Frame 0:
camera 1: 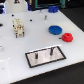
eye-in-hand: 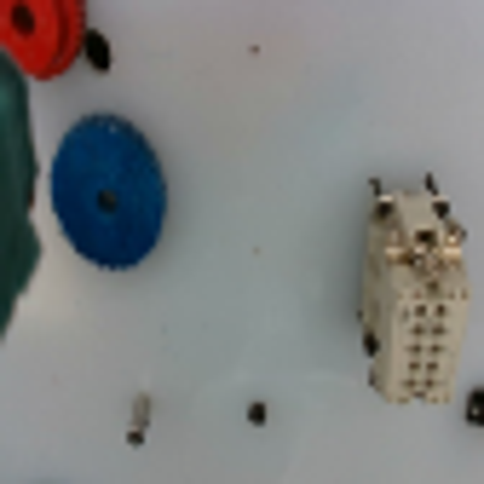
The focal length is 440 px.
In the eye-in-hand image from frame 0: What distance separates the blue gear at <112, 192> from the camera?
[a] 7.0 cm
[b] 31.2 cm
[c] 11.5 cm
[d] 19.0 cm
[b] 31.2 cm

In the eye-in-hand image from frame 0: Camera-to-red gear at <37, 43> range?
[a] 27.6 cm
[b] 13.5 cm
[a] 27.6 cm

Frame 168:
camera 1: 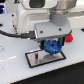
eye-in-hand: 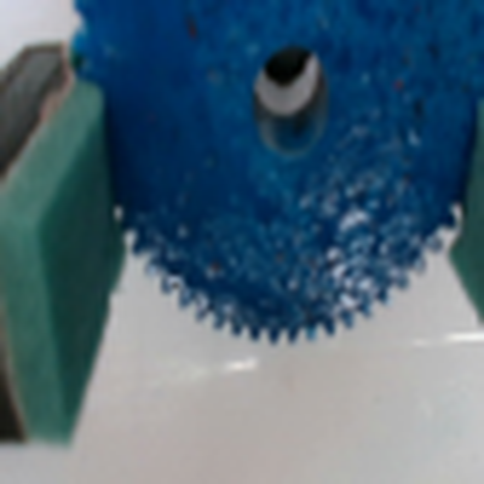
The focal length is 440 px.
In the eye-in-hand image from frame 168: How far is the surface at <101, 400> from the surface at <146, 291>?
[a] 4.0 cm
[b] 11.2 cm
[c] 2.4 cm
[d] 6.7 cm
[b] 11.2 cm

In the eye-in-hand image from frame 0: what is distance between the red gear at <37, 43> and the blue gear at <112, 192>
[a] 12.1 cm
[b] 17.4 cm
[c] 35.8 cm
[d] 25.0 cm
[a] 12.1 cm

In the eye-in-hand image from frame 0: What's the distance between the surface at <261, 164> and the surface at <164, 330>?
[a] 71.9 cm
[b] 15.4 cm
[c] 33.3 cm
[b] 15.4 cm

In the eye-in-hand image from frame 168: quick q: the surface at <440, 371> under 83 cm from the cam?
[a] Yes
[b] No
[a] Yes

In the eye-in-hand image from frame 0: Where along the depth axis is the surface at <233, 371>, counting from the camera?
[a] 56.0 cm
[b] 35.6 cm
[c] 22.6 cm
[b] 35.6 cm

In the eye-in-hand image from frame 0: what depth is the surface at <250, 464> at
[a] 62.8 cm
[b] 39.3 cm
[b] 39.3 cm

